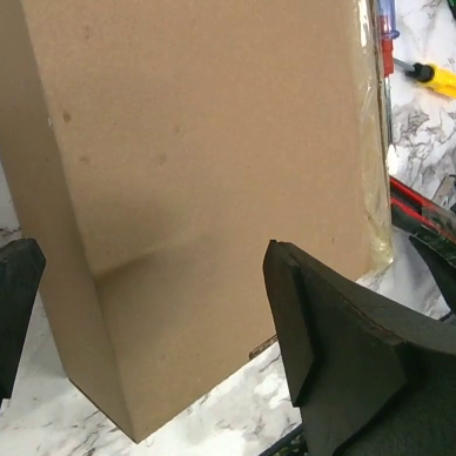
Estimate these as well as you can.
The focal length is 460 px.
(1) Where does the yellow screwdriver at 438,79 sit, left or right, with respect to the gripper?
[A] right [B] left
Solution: A
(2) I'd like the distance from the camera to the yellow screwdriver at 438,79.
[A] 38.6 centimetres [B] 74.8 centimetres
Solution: A
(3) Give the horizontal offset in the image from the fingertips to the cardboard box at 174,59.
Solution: 0.8 centimetres right
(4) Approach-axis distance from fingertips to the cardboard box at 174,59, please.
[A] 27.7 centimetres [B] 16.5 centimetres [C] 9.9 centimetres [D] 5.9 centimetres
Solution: D
